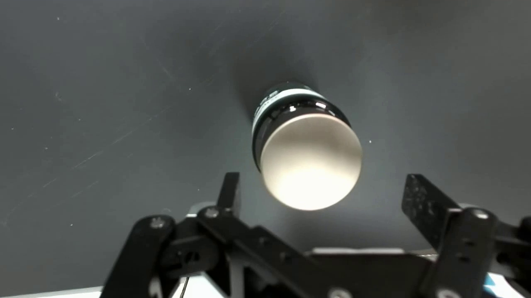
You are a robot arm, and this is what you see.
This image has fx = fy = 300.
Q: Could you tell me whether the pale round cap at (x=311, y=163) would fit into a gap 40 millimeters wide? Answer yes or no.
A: No
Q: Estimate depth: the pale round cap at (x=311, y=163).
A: 15.7 centimeters
